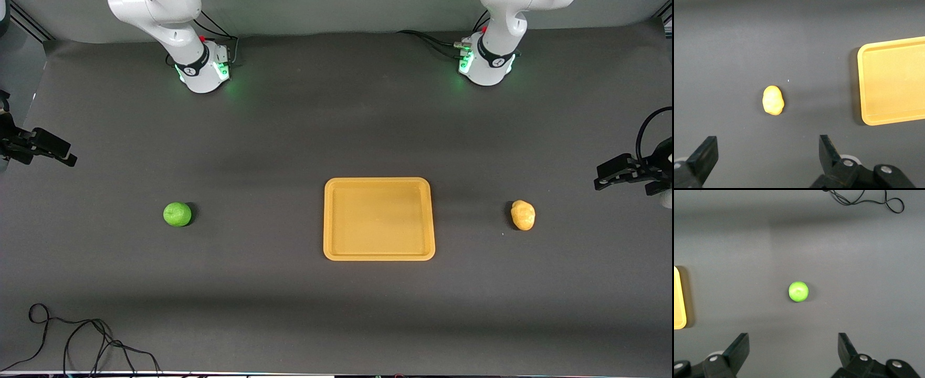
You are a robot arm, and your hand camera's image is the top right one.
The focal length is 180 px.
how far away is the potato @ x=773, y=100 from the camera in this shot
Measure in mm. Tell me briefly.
Looks like 540 millimeters.
